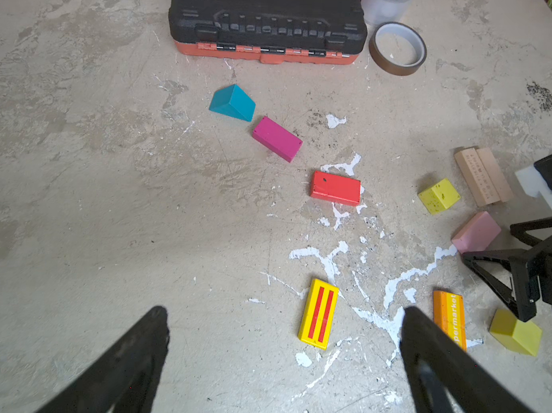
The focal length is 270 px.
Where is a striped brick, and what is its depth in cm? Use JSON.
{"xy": [317, 314], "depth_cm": 27.8}
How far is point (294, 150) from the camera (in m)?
0.339
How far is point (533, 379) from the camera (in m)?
0.302
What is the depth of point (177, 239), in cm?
29.6
